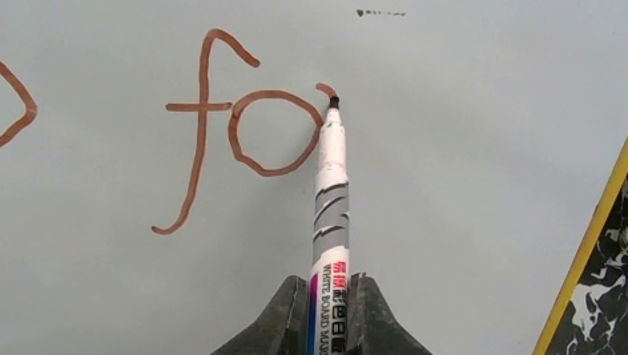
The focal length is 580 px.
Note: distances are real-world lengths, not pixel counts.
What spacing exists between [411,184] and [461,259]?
0.149ft

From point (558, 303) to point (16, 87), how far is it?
0.228 metres

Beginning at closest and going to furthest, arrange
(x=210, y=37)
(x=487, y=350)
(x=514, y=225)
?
1. (x=210, y=37)
2. (x=514, y=225)
3. (x=487, y=350)

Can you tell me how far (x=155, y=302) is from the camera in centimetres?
23.5

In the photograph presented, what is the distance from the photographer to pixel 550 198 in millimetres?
218

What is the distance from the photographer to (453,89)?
19.2 cm

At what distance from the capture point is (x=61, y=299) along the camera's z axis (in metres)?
0.232

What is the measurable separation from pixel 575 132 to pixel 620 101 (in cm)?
1.8

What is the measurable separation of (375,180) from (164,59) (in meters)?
0.082

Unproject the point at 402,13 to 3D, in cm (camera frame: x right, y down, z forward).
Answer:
(2.7, -4.9, 17.7)

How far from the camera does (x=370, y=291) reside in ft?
0.408

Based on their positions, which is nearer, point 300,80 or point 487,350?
point 300,80

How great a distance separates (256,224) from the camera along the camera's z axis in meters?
0.217

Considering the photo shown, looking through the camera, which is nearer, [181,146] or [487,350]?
[181,146]

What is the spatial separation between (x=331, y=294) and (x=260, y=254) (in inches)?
3.73

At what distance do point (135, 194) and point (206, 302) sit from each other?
2.24 inches

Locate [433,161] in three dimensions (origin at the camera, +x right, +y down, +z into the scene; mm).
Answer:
(43, -6, 206)

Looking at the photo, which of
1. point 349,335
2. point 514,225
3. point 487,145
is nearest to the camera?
point 349,335

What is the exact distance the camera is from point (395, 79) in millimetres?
189

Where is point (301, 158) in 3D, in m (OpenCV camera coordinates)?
(-0.004, -0.006, 0.203)

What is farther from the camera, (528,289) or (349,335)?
(528,289)

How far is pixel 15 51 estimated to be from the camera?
179mm

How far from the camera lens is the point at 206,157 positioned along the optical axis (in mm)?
201
